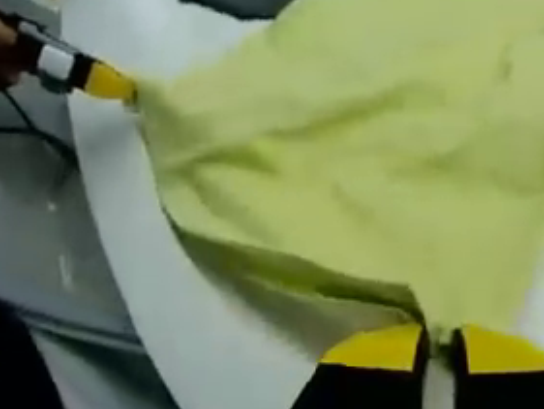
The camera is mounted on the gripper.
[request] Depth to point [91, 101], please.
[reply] 18.7 inches.
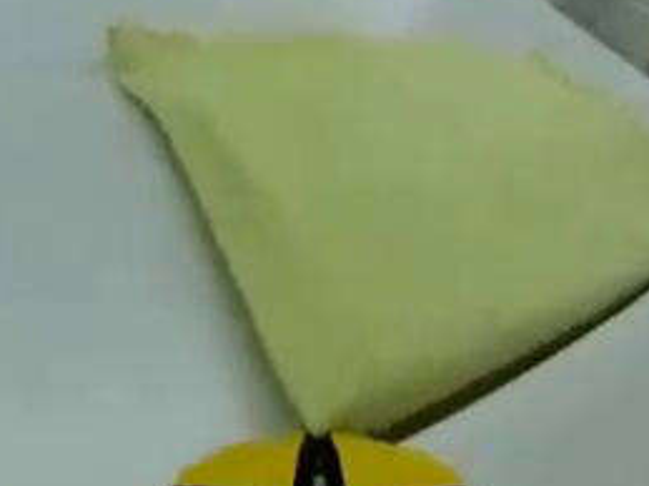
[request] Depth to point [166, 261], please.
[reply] 6.4 inches.
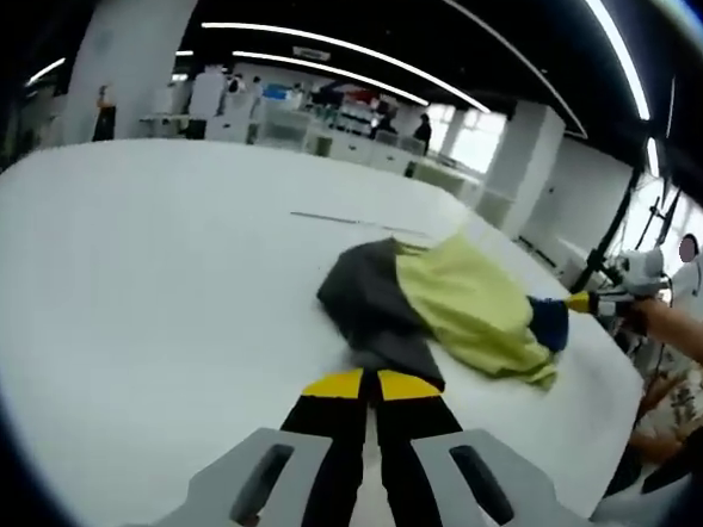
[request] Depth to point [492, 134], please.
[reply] 170.8 inches.
